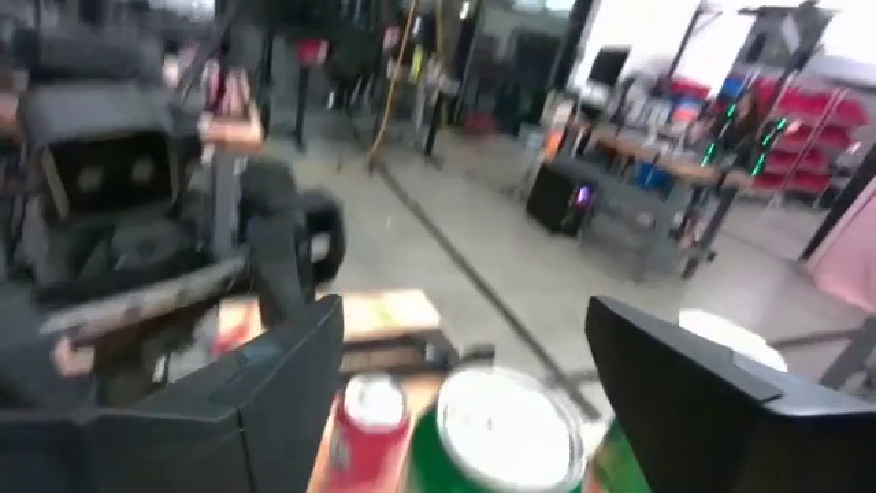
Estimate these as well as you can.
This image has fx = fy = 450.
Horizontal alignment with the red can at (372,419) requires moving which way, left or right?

Left, no doubt.

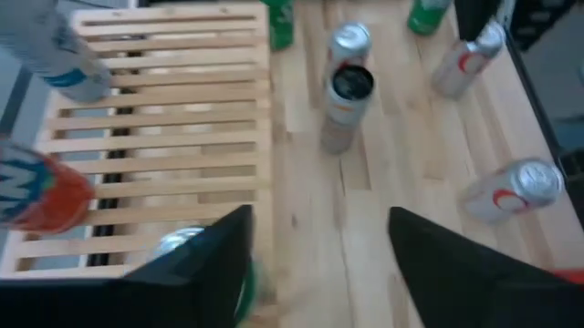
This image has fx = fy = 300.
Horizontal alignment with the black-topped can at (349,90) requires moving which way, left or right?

Right, no doubt.

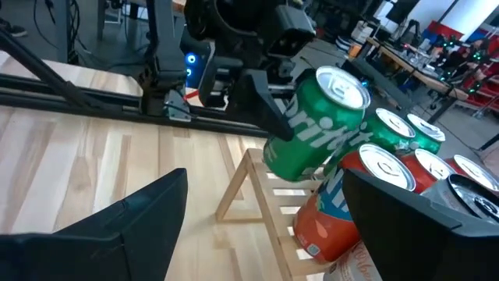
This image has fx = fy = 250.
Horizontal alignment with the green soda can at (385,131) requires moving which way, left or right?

Right, no doubt.

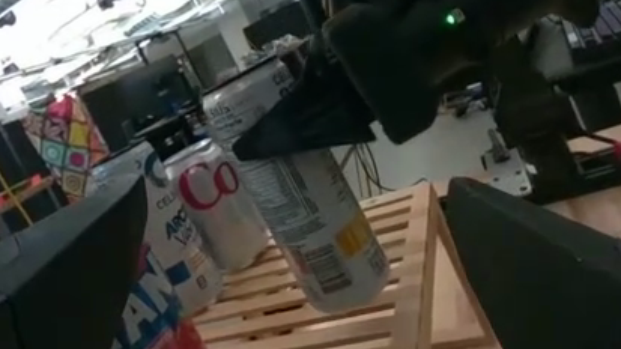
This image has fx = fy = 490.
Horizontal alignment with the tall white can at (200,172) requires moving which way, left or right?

Left, no doubt.

